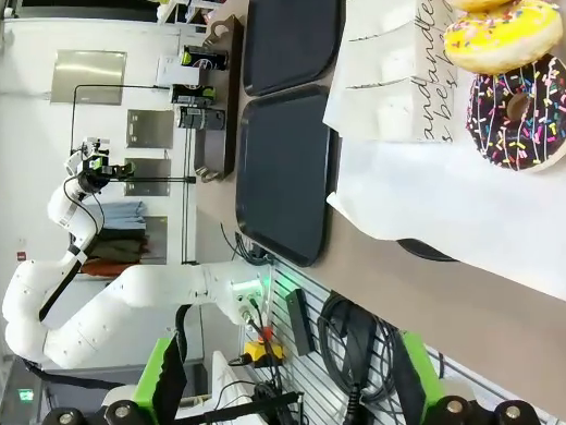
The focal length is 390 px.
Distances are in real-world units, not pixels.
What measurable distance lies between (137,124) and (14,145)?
1.390 metres

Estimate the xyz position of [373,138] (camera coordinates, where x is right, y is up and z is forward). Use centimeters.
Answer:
(9.2, 7.5, 38.8)

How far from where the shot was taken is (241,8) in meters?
0.849

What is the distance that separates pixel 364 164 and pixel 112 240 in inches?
155.98

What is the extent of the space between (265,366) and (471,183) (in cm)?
83.2

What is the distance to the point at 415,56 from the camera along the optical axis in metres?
0.306

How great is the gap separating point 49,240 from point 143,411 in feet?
14.346

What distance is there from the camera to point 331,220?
52.5cm

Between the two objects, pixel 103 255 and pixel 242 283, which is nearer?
pixel 242 283

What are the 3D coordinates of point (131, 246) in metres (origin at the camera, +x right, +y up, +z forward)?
(-1.612, -0.353, 3.965)

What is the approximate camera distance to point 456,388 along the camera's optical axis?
0.325 feet

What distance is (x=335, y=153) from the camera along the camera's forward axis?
0.514m

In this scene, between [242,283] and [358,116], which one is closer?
[358,116]

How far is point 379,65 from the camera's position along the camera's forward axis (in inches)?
14.36

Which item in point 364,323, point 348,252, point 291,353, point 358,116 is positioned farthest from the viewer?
point 291,353

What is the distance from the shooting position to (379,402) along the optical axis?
2.075ft

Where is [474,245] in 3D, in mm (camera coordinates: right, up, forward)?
(154, -25, 292)

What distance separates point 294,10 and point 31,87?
403.7 centimetres

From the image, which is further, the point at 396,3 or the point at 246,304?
the point at 246,304

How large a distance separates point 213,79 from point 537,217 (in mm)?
919

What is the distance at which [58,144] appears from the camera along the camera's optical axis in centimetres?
364.0

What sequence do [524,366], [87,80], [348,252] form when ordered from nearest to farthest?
[524,366]
[348,252]
[87,80]

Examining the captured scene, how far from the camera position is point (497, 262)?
27.1cm
